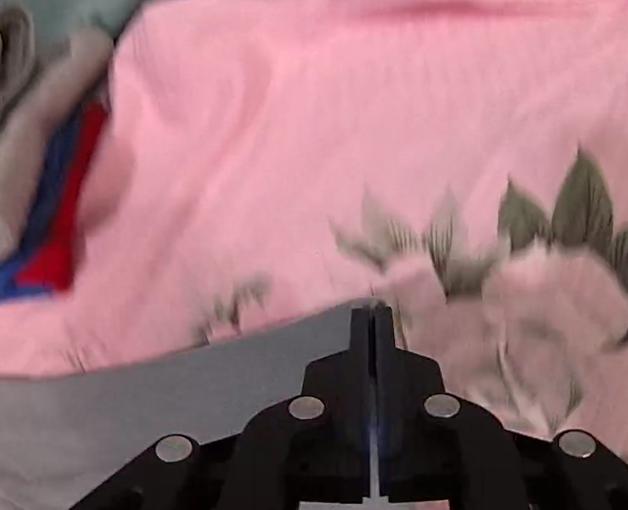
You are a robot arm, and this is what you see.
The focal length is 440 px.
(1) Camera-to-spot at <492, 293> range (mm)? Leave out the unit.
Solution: 171
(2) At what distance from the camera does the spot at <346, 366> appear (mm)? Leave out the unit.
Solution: 99
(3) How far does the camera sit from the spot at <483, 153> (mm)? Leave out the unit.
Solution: 192
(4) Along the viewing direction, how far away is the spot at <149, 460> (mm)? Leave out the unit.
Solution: 69
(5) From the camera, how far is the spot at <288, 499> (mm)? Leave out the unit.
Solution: 62
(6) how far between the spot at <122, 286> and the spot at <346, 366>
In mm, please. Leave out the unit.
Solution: 201
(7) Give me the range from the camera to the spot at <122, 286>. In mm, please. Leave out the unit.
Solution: 254
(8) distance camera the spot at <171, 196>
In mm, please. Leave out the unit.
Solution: 258
